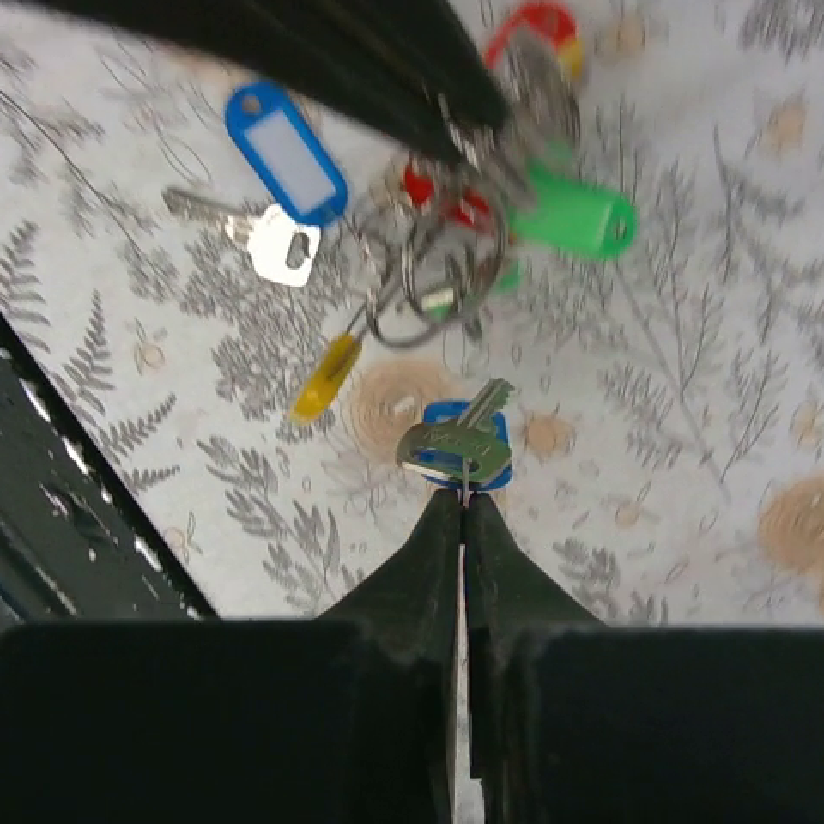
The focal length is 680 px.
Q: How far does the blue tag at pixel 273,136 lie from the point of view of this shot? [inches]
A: It's 8.3 in away.
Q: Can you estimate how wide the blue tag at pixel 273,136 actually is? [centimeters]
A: 2.3 cm
